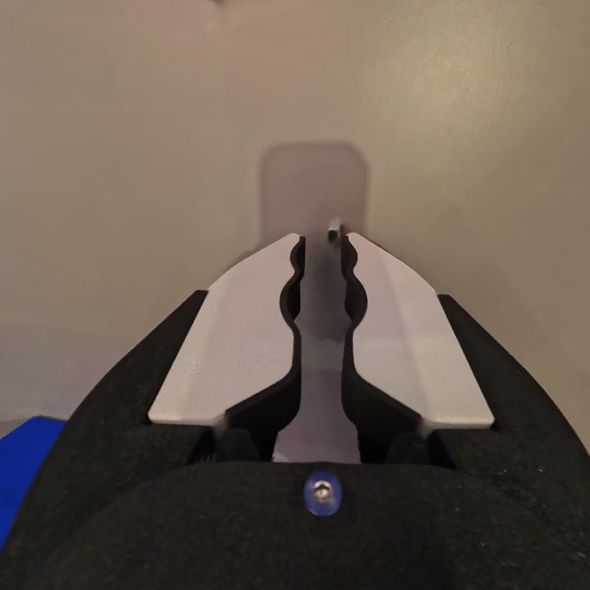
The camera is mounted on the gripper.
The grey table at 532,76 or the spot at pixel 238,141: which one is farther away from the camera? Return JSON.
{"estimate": "spot at pixel 238,141"}
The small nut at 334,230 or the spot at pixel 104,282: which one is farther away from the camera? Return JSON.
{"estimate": "spot at pixel 104,282"}
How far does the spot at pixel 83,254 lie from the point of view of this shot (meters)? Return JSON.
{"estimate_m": 0.194}
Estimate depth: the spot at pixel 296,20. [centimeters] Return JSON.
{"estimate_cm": 11.9}
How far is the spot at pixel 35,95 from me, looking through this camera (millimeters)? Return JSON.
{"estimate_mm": 158}
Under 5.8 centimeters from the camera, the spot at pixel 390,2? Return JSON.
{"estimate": false}
